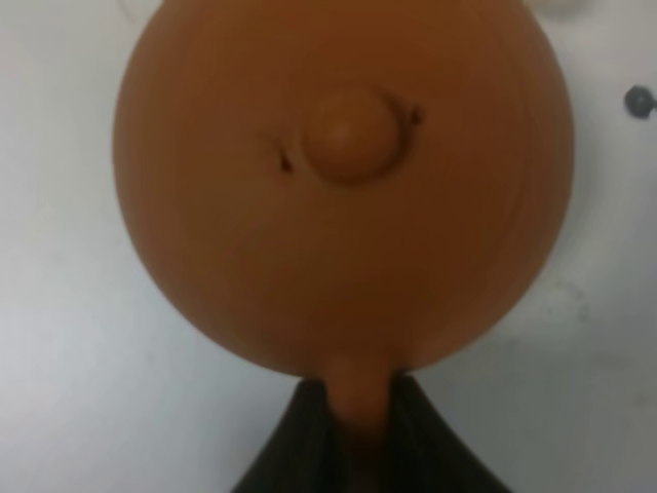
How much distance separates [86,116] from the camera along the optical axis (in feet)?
0.546

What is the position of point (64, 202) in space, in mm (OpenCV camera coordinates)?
(-69, -13, 165)

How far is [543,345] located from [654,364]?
30 millimetres

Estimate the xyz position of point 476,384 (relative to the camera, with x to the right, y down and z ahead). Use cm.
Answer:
(4.0, 3.6, 16.6)

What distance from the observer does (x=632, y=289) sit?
169 mm

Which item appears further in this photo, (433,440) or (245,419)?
(245,419)

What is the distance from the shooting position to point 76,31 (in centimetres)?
16.8

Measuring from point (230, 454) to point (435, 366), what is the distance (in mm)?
59

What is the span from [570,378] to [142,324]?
11.5 cm

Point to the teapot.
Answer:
[344,184]

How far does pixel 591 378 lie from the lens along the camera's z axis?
0.548 feet

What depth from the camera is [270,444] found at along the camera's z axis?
92 millimetres

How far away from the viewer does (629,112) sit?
0.172 metres

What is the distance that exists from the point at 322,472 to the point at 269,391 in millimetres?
73

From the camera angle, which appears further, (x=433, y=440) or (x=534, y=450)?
(x=534, y=450)

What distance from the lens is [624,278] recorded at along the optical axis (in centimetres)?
16.9

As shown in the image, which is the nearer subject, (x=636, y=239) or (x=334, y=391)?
(x=334, y=391)

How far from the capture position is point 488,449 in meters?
0.165
